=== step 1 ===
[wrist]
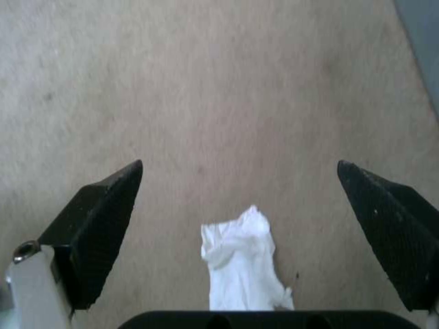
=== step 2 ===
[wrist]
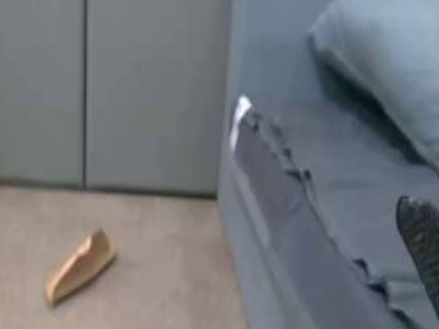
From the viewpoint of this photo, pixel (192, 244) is 1166 mm away.
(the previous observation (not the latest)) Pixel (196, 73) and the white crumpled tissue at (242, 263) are 220 mm apart.
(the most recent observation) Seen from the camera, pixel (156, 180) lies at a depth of 1404 mm.
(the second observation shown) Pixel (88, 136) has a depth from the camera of 1329 mm.
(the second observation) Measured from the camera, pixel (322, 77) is 1195 mm away.
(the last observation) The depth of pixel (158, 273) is 1032 mm.
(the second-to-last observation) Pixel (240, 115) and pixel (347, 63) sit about 158 mm from each other.
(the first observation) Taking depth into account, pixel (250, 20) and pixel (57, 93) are 348 mm apart.
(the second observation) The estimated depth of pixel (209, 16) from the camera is 1290 mm.
